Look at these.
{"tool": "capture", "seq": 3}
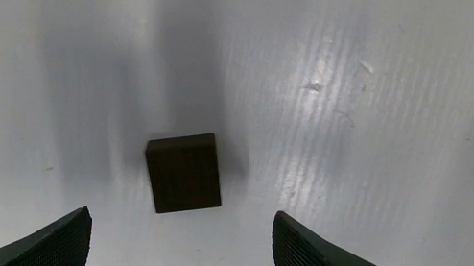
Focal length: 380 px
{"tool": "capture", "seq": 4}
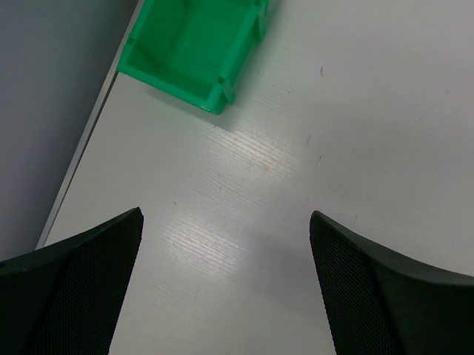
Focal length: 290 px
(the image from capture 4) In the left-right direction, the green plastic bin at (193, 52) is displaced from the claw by 5.5 centimeters left.
